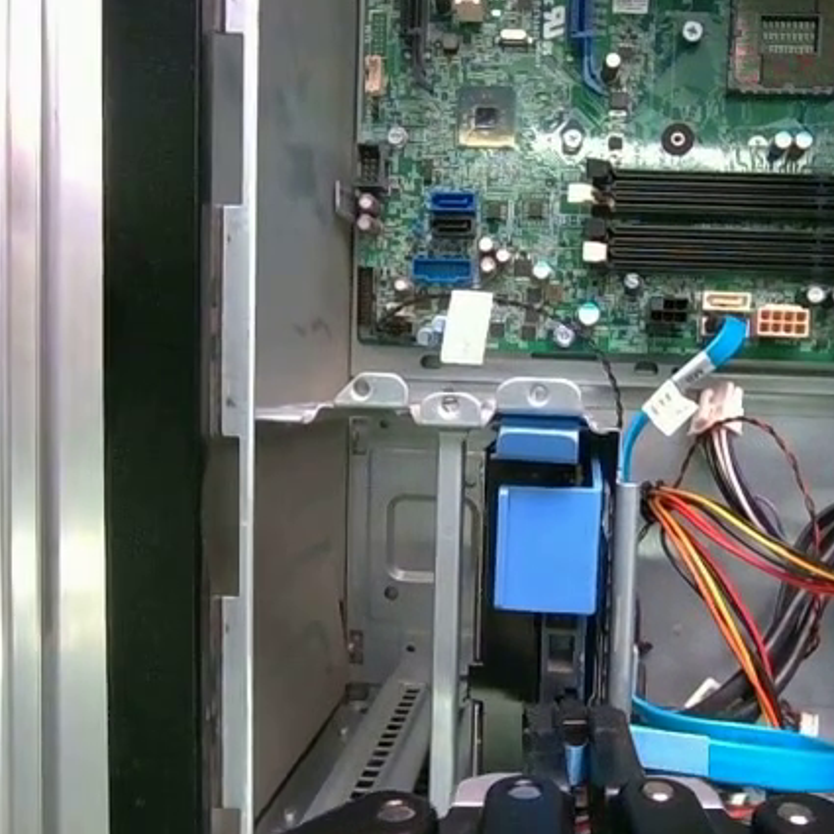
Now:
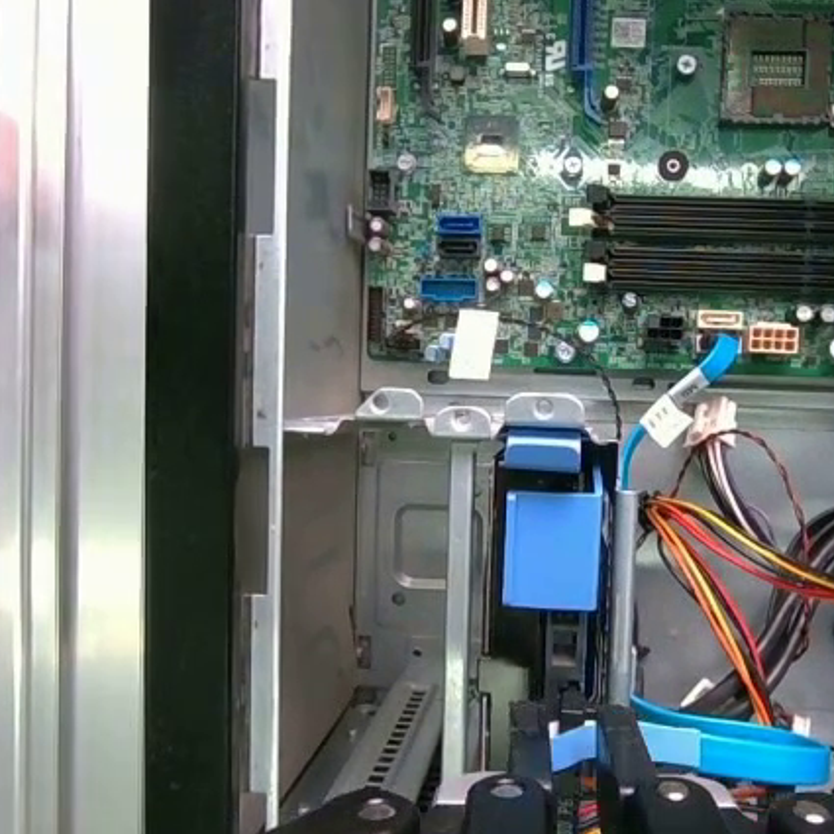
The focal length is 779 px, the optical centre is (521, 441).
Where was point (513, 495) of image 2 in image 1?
[505, 489]
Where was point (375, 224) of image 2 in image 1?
[365, 201]
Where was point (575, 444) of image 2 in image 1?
[573, 433]
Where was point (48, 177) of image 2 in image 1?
[23, 151]
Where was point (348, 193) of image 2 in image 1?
[335, 168]
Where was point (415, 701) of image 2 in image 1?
[408, 699]
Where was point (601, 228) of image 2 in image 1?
[601, 205]
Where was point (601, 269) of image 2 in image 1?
[601, 248]
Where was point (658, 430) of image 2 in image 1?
[661, 418]
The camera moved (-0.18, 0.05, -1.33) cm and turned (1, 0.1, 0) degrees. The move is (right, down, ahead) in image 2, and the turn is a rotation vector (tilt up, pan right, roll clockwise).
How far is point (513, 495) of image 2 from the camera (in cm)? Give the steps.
Match in image 1: (505, 489)
Lens distortion: small
With the camera's turn undone = (505, 489) rotated by (-1, -0.1, 0) degrees = (504, 503)
Shift in x = 504 - 513 = -9 px, too small to triangulate
Depth ≈ 17.2 cm
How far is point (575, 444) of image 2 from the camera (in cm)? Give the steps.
Match in image 1: (573, 433)
Lens distortion: small
With the camera's turn undone = (573, 433) rotated by (-1, -0.1, 0) degrees = (572, 447)
Shift in x = 572 - 575 = -3 px, too small to triangulate
Depth ≈ 16.9 cm
